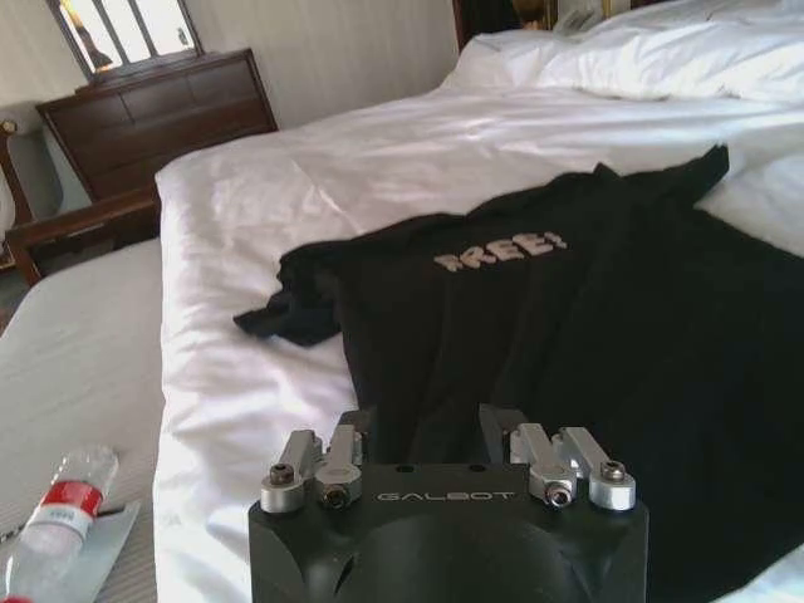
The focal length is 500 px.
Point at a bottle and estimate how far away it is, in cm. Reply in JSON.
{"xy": [52, 539], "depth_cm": 54.2}
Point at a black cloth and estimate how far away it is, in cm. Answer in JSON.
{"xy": [591, 302], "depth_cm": 48.5}
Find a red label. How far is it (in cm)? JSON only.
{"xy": [79, 495], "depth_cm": 57.8}
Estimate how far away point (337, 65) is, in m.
3.465
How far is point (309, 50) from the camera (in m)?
3.362
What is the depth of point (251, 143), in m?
1.573
